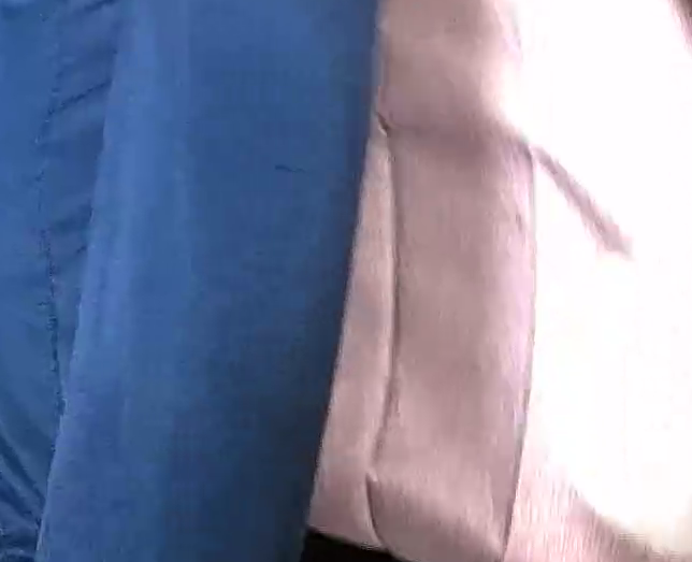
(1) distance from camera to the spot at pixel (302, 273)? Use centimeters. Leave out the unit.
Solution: 8.3
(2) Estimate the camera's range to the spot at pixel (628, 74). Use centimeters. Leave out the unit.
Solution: 13.9
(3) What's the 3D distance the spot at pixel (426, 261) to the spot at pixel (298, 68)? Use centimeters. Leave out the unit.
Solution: 7.8
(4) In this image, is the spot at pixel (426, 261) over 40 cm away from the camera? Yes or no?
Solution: no
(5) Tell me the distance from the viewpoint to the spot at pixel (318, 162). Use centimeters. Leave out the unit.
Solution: 8.6
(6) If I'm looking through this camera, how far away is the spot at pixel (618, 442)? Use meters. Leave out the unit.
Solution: 0.139
